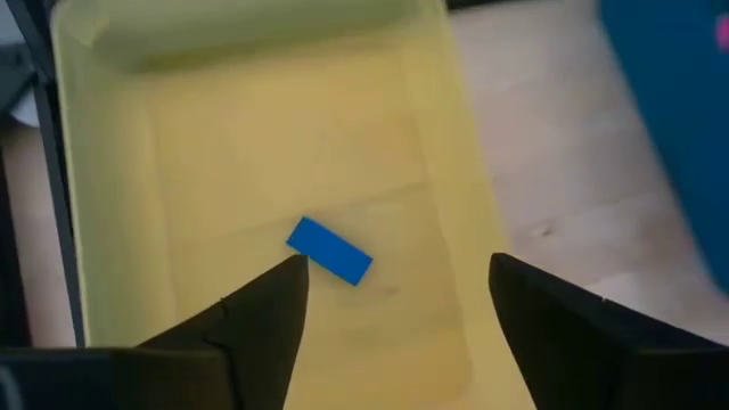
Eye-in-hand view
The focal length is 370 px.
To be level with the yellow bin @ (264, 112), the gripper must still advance 0.15 metres.
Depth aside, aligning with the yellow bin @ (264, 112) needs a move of 0.08 metres left and 0.03 metres up.
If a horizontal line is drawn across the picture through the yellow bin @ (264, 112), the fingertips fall below it.
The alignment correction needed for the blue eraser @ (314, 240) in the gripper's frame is 0.04 metres left and 0.04 metres down.
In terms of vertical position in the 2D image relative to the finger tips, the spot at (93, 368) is further down.
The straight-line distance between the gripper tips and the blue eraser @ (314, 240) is 0.12 metres.
